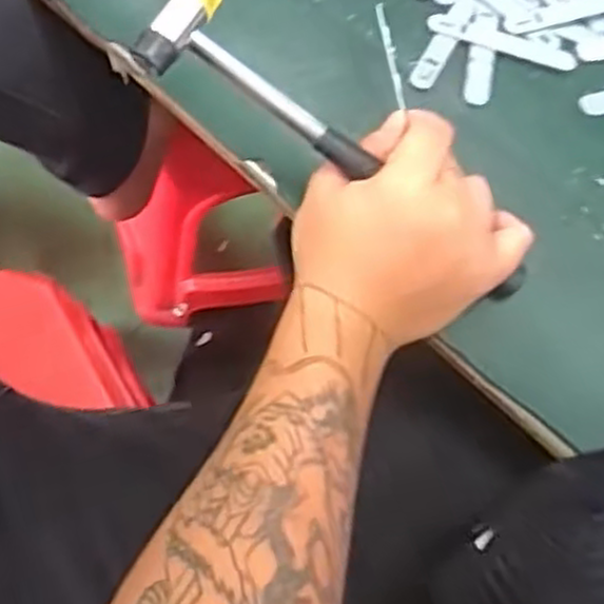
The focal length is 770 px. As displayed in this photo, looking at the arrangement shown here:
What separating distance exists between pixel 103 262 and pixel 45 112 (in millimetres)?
619

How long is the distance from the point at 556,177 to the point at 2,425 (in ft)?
1.215

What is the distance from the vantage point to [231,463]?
1.219 feet

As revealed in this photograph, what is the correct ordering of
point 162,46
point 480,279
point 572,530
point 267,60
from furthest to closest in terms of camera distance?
point 267,60
point 480,279
point 162,46
point 572,530

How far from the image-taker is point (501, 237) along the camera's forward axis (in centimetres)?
44.2

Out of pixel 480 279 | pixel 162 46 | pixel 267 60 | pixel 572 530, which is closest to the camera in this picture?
pixel 572 530

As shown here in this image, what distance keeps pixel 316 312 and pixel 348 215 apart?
0.054 m

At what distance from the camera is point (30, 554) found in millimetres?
419

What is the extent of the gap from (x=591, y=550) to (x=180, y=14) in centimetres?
29.7

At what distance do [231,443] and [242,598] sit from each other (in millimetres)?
71

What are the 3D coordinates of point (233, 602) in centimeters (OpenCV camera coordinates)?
(-2.9, 11.3, 32.9)

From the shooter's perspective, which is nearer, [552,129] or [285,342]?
[285,342]

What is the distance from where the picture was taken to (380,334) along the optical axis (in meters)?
0.428

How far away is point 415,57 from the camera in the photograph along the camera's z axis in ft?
1.685

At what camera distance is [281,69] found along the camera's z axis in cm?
50.8

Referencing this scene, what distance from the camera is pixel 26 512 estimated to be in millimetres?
433

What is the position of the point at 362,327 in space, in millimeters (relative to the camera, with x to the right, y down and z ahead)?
(29, 10, 417)

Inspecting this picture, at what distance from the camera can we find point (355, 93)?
512mm

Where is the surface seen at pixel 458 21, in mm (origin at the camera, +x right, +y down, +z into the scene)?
(106, -192, 523)

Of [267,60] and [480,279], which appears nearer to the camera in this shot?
[480,279]

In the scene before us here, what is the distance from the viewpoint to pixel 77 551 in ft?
1.438

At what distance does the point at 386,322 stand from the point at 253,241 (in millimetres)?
817
